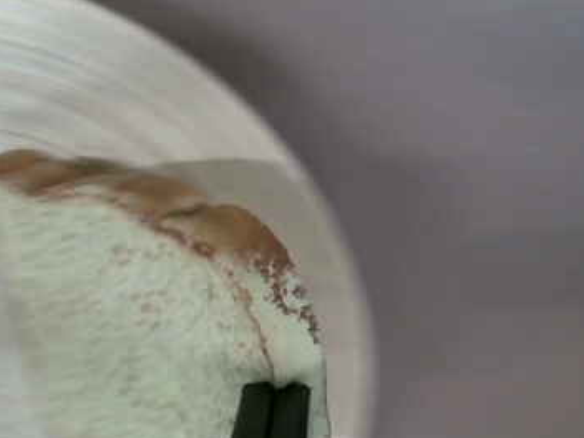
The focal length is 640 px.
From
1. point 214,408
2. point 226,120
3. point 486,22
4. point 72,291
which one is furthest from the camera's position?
point 486,22

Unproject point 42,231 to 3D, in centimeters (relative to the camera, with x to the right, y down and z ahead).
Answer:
(-7.4, 0.3, 19.2)

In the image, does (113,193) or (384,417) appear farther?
(384,417)

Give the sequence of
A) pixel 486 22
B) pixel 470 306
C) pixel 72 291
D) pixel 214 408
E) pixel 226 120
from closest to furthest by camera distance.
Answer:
pixel 214 408
pixel 72 291
pixel 226 120
pixel 486 22
pixel 470 306

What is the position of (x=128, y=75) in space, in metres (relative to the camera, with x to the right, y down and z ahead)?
(-0.054, -0.047, 0.211)

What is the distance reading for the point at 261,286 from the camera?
15.4 cm

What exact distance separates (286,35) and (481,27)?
76mm

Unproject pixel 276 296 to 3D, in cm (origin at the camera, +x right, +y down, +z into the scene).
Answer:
(-0.4, 1.8, 15.5)

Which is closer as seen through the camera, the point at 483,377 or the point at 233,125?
the point at 233,125

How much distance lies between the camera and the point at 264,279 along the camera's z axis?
0.154 m

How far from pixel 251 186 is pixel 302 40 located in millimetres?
62

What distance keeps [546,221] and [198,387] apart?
169 mm

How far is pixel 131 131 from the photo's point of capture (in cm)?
22.3

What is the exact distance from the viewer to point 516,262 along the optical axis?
274mm

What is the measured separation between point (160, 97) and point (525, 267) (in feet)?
0.553

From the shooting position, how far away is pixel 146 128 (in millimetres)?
221

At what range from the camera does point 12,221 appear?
0.199 m

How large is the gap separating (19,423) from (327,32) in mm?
201

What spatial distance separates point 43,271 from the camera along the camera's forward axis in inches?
7.71

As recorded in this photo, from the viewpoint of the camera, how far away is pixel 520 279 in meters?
0.276

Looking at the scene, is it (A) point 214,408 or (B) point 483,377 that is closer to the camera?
(A) point 214,408

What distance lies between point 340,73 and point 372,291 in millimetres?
94

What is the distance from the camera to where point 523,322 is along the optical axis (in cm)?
28.3
